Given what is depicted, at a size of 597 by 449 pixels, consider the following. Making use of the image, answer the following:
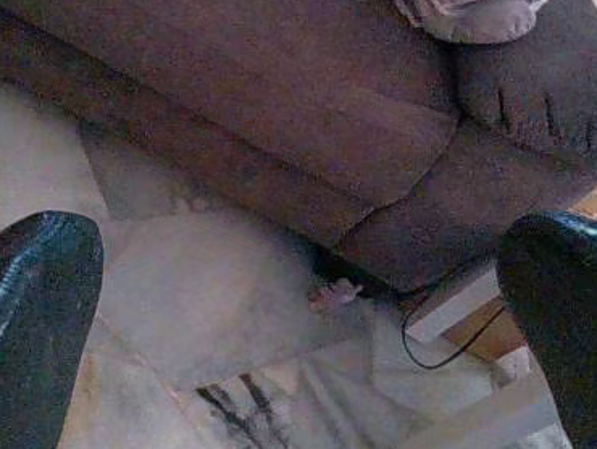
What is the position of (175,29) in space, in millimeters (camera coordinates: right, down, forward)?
(-160, -251, 821)

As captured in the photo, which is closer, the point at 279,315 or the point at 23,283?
the point at 23,283

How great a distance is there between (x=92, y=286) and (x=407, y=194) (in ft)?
3.060

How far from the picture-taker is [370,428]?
3.534ft

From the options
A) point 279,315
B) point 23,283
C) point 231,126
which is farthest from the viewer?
point 279,315

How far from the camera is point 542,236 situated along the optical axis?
0.308 feet

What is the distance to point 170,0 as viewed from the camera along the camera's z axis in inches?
31.48

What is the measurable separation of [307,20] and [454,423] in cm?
61.1

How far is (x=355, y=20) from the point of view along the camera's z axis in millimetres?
880

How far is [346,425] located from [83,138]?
63.6 cm

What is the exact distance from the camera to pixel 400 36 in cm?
91.8

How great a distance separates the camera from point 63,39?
0.856 m

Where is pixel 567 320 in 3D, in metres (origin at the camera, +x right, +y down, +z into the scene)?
(0.035, 0.012, 0.088)

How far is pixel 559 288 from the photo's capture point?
90mm

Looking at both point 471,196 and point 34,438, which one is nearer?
point 34,438

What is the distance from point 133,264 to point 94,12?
378 mm

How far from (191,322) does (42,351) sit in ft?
3.078

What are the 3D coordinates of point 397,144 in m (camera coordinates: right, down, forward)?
(0.138, -0.114, 0.927)

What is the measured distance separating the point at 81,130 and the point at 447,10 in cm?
61.6

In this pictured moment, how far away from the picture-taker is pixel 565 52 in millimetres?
901

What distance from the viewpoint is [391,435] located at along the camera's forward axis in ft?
3.583

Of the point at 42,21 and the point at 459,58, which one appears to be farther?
the point at 459,58

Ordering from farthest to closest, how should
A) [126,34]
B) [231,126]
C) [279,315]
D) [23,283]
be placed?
[279,315] > [231,126] > [126,34] > [23,283]
